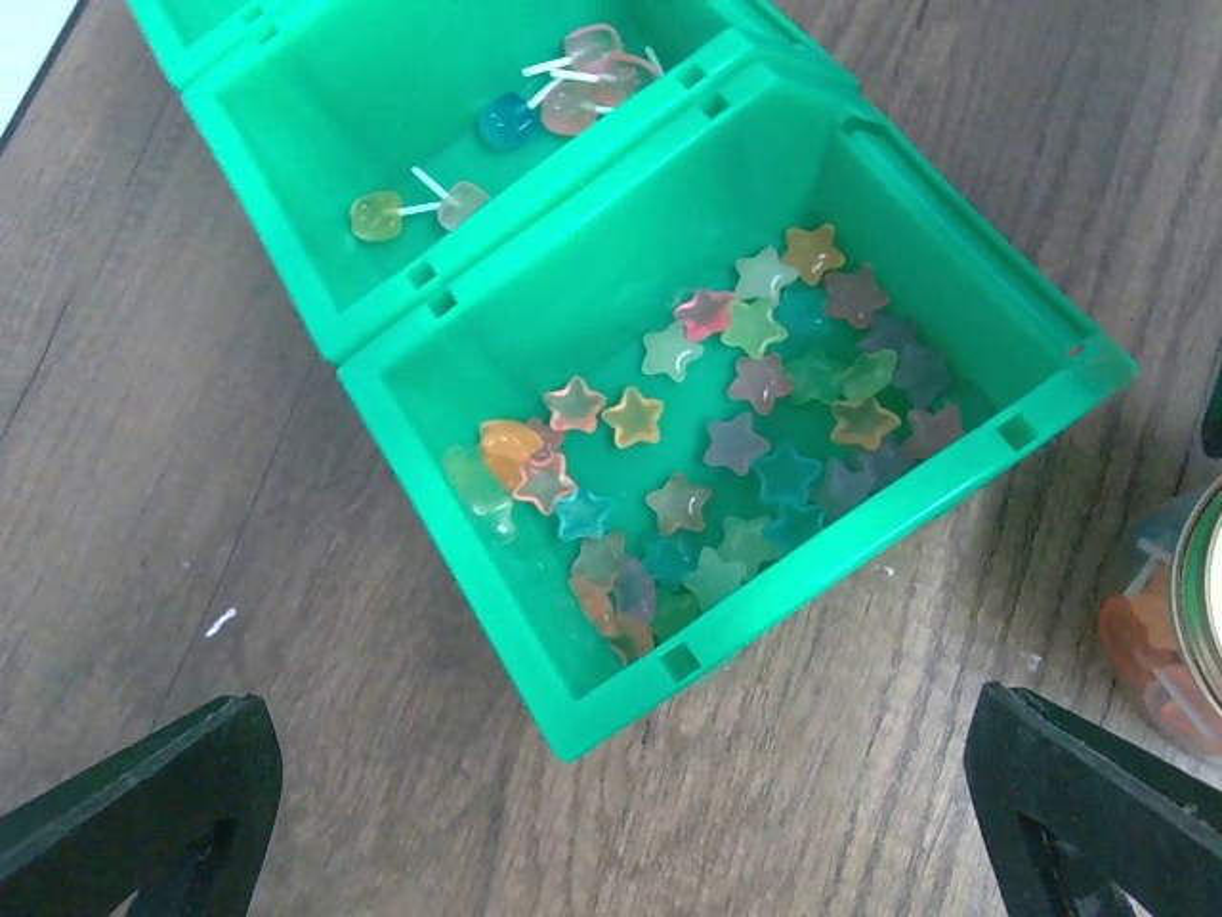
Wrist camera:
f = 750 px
> To pick up the green plastic bin @ (774, 148), how wide is it across?
11.9 centimetres.
> Can you tell how far the green plastic bin @ (774, 148) is from the camera?
21.7 centimetres.
